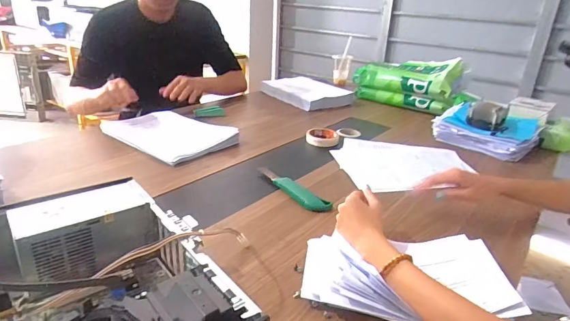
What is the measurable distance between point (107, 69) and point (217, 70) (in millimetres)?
414

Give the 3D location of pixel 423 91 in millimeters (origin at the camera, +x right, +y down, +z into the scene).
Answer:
(531, -266, 1468)

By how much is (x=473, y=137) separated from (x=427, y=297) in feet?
2.641

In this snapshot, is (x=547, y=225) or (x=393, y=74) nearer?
(x=393, y=74)

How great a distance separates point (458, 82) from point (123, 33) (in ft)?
4.463

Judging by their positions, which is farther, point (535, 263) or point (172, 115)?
point (535, 263)

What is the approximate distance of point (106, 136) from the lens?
100.1 cm

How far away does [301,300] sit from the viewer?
0.494m

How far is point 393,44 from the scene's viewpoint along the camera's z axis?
2.706m

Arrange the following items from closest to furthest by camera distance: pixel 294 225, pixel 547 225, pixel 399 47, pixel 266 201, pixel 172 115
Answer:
pixel 294 225 < pixel 266 201 < pixel 172 115 < pixel 547 225 < pixel 399 47

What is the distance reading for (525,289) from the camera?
1760 mm

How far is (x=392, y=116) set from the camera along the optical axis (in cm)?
160.2

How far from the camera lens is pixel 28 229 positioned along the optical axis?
441mm

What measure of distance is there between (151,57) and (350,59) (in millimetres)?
941

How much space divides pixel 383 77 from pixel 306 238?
111.9cm

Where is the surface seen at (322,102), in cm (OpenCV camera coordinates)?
(13.9, -21.7, 142.2)

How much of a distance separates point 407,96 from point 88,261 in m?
1.333

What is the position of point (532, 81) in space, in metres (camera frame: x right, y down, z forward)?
(1.546, -0.493, 2.387)

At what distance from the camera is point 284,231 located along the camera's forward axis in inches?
25.10

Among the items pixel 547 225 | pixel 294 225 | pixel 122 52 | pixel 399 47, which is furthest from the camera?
pixel 399 47

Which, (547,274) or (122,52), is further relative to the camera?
(547,274)

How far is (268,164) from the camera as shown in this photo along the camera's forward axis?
1118mm

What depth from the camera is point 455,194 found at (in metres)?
0.669
